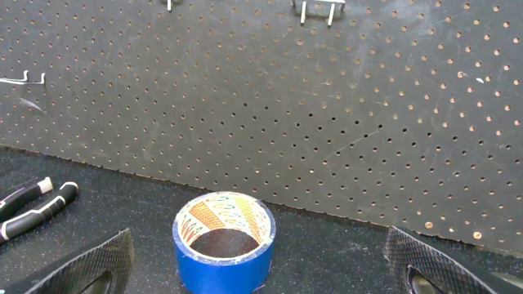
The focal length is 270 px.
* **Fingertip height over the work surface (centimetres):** 15.3
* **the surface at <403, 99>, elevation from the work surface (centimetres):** 14.7
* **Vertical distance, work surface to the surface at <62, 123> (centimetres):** 5.2
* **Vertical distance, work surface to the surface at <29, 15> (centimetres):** 18.3
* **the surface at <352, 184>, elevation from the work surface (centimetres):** 4.5
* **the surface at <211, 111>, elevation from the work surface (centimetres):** 10.1
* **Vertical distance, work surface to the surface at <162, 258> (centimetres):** 0.0
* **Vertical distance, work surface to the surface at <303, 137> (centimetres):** 8.9
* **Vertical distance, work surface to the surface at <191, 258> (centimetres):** 4.7
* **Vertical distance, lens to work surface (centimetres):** 22.9
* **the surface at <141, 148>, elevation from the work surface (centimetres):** 4.0
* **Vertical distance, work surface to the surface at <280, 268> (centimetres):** 0.0
